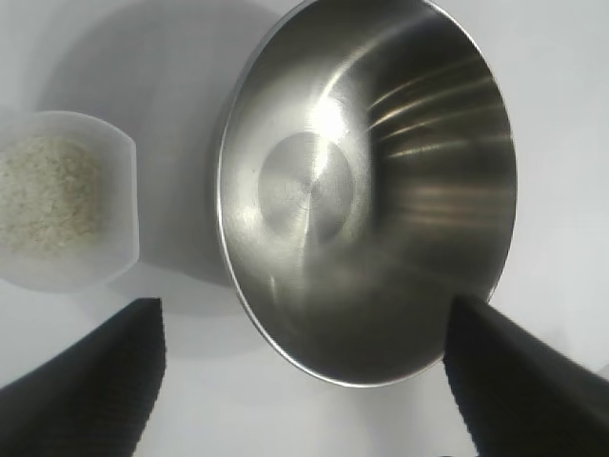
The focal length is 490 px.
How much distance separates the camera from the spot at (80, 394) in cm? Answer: 8.1 cm
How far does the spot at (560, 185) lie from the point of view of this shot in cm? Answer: 46.4 cm
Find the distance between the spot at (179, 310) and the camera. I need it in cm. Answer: 31.4 cm
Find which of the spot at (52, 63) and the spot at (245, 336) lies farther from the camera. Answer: The spot at (245, 336)
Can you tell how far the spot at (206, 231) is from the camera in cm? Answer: 32.0 cm
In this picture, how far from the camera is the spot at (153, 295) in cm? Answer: 30.5 cm
